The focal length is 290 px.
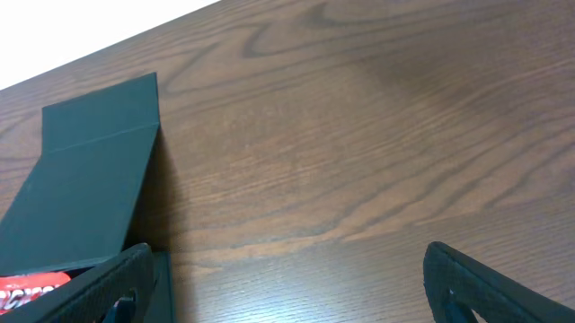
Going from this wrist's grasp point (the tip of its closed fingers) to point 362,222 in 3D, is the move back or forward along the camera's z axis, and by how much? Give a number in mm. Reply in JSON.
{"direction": "forward", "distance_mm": 213}

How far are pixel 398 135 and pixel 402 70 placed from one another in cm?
7.6

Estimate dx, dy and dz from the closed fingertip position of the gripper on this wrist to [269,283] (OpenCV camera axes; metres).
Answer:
(-0.016, 0.102, 0.224)

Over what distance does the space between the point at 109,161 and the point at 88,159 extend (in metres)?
0.040

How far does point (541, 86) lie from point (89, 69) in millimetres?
578

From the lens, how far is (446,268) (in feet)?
0.262

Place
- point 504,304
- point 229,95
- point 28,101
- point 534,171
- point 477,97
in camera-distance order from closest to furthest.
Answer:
point 504,304 → point 534,171 → point 477,97 → point 229,95 → point 28,101

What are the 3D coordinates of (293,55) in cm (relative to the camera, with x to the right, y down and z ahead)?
(1.1, -13.0, 36.2)

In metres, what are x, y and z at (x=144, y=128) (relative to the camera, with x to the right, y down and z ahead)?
(-0.189, -0.042, 0.392)

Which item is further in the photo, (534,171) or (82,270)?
(82,270)

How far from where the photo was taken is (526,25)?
0.304 m

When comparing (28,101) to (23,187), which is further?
(28,101)

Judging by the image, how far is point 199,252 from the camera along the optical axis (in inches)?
13.57

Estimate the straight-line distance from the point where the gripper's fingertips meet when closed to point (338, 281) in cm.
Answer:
23.5

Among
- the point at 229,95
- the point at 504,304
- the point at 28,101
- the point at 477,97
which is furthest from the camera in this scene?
the point at 28,101

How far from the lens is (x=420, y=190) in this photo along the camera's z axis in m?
0.300

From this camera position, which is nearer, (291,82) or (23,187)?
(291,82)

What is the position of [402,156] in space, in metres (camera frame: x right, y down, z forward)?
(0.125, -0.004, 0.310)

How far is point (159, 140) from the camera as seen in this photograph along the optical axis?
0.385m

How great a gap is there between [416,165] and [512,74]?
137 millimetres

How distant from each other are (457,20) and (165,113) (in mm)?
372

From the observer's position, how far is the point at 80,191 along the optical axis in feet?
1.152

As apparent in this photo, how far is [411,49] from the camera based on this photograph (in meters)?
0.329

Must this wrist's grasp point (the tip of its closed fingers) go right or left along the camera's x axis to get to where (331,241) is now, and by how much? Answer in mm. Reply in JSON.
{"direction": "right", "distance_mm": 51}

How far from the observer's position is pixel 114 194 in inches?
13.00

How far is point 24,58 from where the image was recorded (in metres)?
0.444

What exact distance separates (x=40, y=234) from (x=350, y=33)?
16.84 inches
